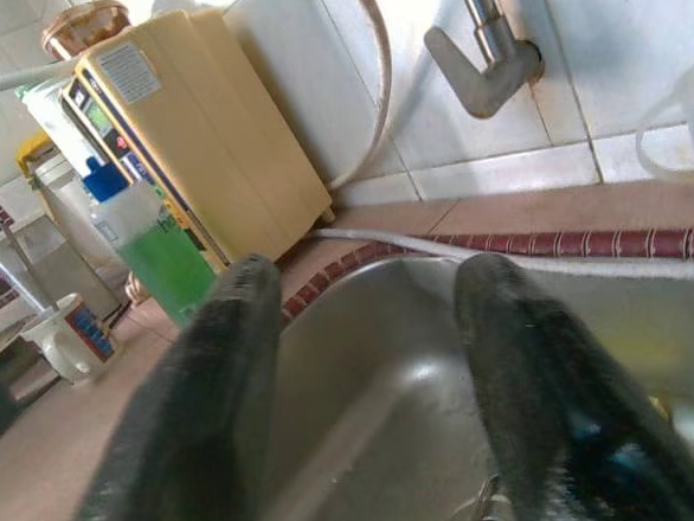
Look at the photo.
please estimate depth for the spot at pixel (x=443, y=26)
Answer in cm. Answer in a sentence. The camera's distance to the spot at pixel (x=443, y=26) comes out to 36.1 cm.
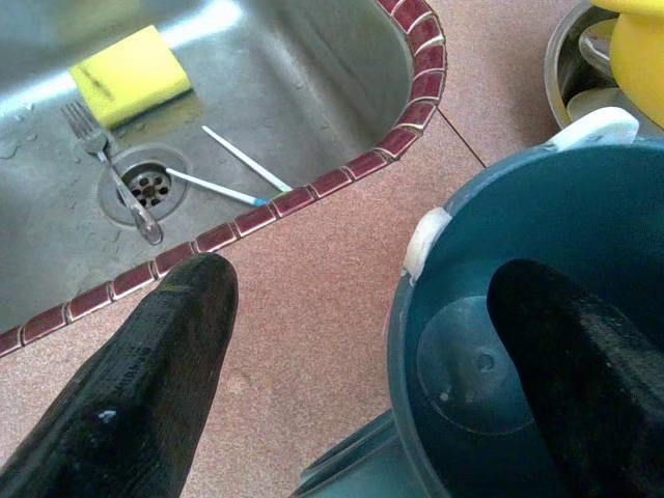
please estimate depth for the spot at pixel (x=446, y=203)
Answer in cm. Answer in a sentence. The camera's distance to the spot at pixel (x=446, y=203) comes out to 8.0 cm.
